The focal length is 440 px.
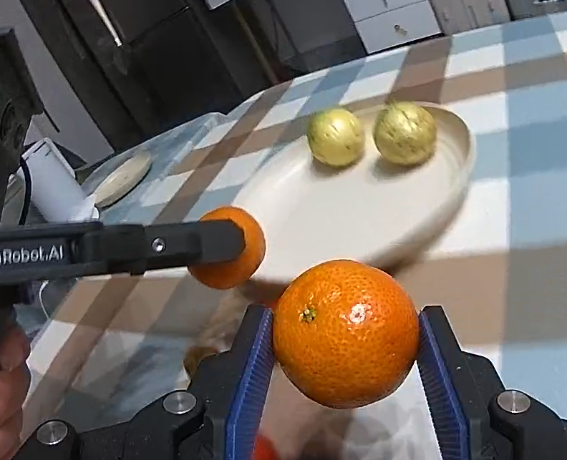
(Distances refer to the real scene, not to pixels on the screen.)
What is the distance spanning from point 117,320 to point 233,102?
6.823ft

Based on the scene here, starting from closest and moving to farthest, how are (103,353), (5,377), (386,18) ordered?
(5,377), (103,353), (386,18)

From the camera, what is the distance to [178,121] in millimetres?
2621

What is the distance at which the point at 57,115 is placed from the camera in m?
3.139

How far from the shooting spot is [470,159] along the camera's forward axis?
0.246m

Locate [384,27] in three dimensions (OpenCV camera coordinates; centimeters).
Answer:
(41.4, -87.3, 171.3)

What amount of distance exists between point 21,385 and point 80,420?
5.79 inches

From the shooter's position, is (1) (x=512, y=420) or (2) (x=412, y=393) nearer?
(1) (x=512, y=420)

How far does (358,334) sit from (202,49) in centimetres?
226.5

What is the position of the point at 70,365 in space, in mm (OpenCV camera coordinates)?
(-200, 125, 360)

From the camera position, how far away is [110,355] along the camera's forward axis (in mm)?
339

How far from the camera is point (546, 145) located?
10.32 inches

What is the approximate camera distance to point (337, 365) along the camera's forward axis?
4.19 inches

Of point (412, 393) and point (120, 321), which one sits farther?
point (120, 321)

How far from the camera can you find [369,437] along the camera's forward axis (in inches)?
7.09

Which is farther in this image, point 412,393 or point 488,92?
point 488,92

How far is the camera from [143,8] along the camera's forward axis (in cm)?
207.0

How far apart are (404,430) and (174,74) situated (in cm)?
245.0

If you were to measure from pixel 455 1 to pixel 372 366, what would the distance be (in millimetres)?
1796

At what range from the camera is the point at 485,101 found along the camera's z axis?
13.68 inches

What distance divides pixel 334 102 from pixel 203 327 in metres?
0.329

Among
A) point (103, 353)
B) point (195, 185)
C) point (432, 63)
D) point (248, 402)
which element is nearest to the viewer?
point (248, 402)

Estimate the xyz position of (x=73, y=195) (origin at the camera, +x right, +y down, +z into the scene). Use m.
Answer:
(-0.608, -0.092, 1.159)
